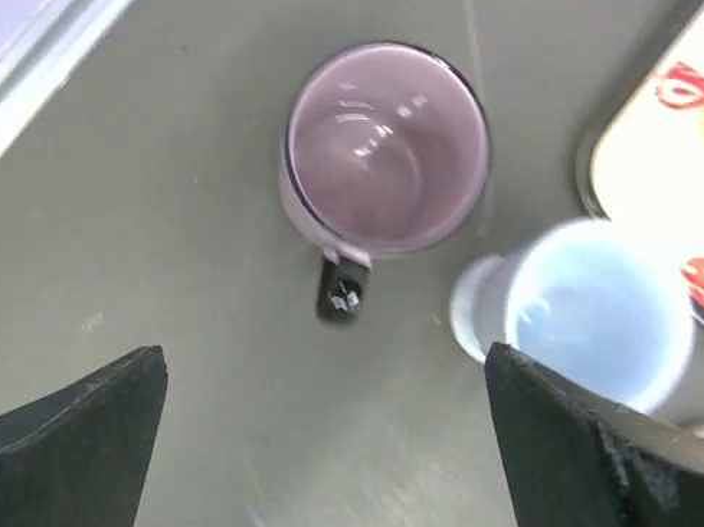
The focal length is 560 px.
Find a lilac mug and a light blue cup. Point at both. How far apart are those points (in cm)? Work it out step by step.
Lilac mug: pixel (385, 164), depth ~ 32.1 cm
Light blue cup: pixel (579, 300), depth ~ 26.5 cm
Difference in the image plane ~ 11.5 cm
Depth difference = 32.1 - 26.5 = 5.6 cm
Straight-line distance = sqrt(difference in the image plane**2 + depth difference**2) = sqrt(11.5**2 + 5.6**2) = 12.8 cm
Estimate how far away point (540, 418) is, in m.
0.11
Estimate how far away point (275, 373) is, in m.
0.31
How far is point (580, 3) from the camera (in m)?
0.34
